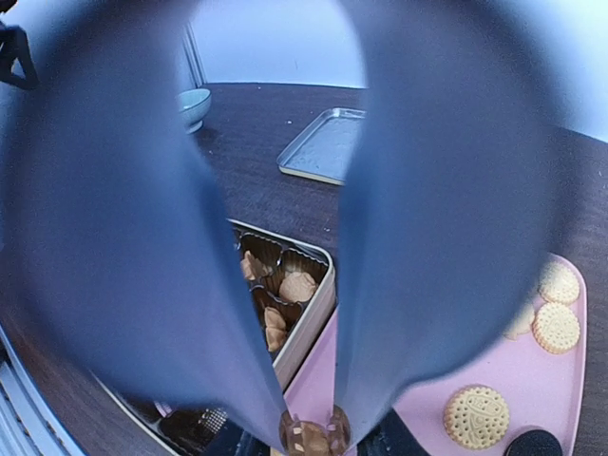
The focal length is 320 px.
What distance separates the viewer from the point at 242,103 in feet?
2.05

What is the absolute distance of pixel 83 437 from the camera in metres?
0.20

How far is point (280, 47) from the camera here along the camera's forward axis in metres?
0.65

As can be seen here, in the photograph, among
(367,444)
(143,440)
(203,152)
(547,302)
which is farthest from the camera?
(203,152)

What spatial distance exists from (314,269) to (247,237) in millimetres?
67

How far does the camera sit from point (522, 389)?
0.19 m

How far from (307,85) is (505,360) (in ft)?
2.03

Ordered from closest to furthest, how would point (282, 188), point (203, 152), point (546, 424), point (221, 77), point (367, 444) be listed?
1. point (367, 444)
2. point (546, 424)
3. point (282, 188)
4. point (203, 152)
5. point (221, 77)

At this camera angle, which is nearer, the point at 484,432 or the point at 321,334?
the point at 484,432

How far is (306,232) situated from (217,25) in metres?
0.63

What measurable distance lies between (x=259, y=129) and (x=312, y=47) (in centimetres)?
24.9

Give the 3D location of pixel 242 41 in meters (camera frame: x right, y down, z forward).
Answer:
(-0.157, -0.438, 0.670)

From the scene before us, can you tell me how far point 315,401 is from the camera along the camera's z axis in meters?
0.21

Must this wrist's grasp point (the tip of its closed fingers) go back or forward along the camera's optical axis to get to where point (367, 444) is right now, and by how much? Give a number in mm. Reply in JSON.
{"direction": "back", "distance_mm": 30}

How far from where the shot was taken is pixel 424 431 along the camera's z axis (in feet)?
0.61

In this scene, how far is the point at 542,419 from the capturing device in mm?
167

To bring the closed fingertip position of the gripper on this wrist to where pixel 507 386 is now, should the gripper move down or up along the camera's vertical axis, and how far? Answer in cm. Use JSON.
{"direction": "down", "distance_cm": 6.9}

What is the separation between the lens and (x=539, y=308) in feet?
0.75

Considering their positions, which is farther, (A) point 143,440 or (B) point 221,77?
(B) point 221,77

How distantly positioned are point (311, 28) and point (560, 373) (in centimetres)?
69.0

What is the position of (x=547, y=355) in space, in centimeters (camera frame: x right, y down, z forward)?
(19.8, 10.8, 20.1)

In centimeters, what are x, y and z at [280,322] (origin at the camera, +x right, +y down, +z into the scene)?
(-2.0, 7.0, 22.5)

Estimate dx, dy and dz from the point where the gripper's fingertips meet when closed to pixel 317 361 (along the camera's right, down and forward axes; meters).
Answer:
(0.005, 0.052, 0.145)

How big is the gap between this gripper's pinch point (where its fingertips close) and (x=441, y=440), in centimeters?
15.8

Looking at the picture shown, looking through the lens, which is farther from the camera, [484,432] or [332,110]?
[332,110]

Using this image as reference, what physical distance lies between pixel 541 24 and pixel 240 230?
1.884ft

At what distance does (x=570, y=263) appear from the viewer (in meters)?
0.24
